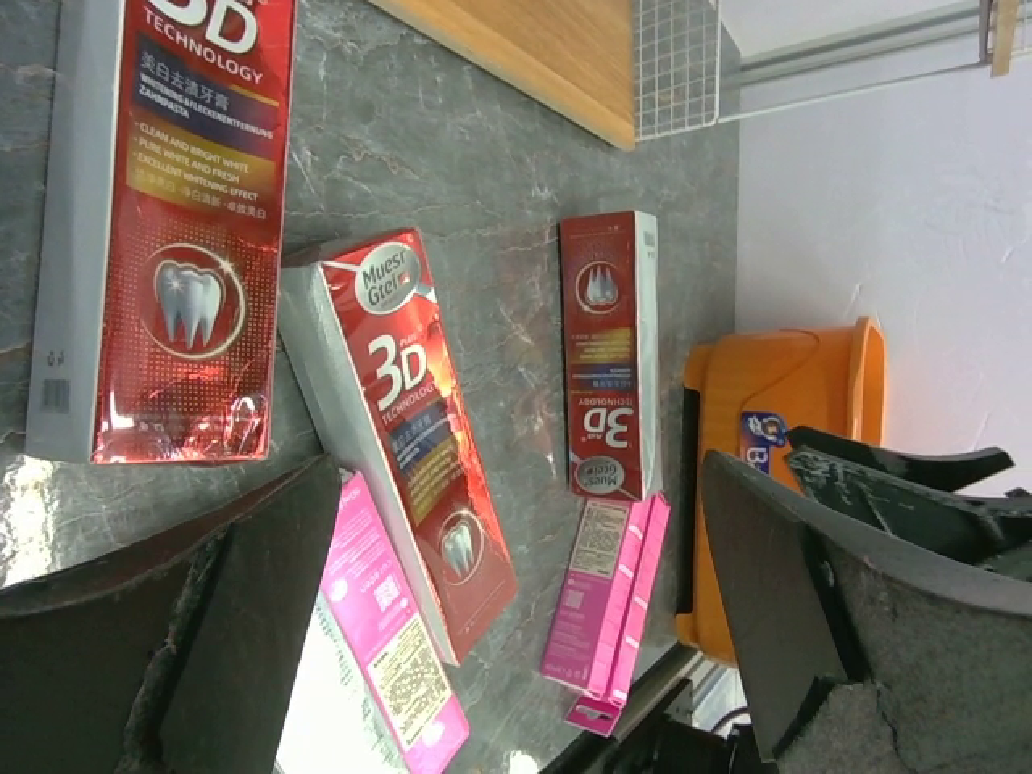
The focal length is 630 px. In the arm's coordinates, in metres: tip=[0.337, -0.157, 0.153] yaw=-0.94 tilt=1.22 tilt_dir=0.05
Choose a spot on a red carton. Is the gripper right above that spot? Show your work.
Red carton: at (360, 313)
Spot straight below the gripper: (260, 451)
Offset right in the picture: about 0.044 m
Offset up in the picture: about 0.051 m
Picture right, in the arm's axes = (cos(yaw), sin(yaw)) = (cos(-0.94), sin(-0.94)) = (0.590, -0.808)
Picture up, in the arm's axes = (-sin(yaw), cos(yaw)) = (0.808, 0.590)
Move = offset right * picture right + offset up * picture up = 0.044 * (0.590, -0.808) + 0.051 * (0.808, 0.590) = (0.067, -0.005) m
Target = tip + move = (0.337, -0.157) + (0.067, -0.005) = (0.404, -0.162) m
Length of the move = sqrt(0.067^2 + (-0.005)^2) = 0.067 m
Lined up (within 0.02 m)? 0.067 >= 0.02, so no
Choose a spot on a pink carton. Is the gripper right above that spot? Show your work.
Pink carton: at (363, 587)
Spot straight below the gripper: (260, 451)
Offset right in the picture: about 0.054 m
Offset up in the picture: about -0.059 m
Picture right, in the arm's axes = (cos(yaw), sin(yaw)) = (cos(-0.94), sin(-0.94)) = (0.590, -0.808)
Picture up, in the arm's axes = (-sin(yaw), cos(yaw)) = (0.808, 0.590)
Move = offset right * picture right + offset up * picture up = 0.054 * (0.590, -0.808) + (-0.059) * (0.808, 0.590) = (-0.016, -0.078) m
Target = tip + move = (0.337, -0.157) + (-0.016, -0.078) = (0.321, -0.235) m
Length of the move = sqrt((-0.016)^2 + (-0.078)^2) = 0.080 m
Lined up (within 0.02 m)? 0.080 >= 0.02, so no
